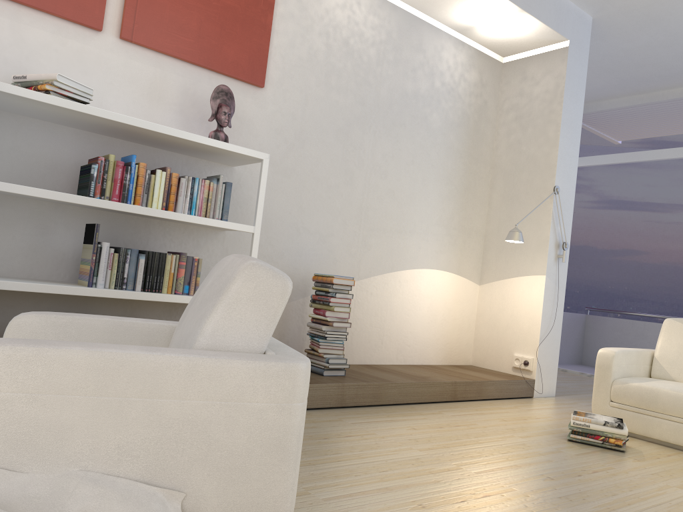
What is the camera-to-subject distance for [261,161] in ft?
12.1

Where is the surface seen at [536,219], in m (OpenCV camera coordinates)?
(1.78, -0.34, 5.40)

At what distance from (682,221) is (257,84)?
32.0ft

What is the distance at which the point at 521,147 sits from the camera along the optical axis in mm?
5616

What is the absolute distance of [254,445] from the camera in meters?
1.55

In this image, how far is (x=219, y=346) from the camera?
5.43 ft

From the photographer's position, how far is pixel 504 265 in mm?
5606

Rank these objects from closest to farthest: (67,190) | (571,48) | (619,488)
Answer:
(619,488)
(67,190)
(571,48)

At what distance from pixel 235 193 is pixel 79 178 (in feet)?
3.36

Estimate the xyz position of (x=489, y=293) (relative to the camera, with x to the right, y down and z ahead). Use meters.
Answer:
(1.43, 0.36, 5.70)

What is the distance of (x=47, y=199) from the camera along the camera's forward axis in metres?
3.21

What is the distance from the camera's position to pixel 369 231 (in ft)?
16.0

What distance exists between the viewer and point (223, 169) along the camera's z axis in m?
4.02

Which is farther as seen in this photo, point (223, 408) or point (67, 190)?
point (67, 190)

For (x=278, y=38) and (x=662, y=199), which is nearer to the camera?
(x=278, y=38)

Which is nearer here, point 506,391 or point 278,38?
point 278,38

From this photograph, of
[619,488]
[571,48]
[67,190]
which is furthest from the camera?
[571,48]

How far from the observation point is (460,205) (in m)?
5.58

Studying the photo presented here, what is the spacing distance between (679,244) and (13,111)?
440 inches

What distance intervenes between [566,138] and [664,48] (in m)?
1.77

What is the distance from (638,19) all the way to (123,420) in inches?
231

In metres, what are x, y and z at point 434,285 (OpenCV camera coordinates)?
(0.85, 0.26, 5.40)

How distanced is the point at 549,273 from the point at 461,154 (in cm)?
136
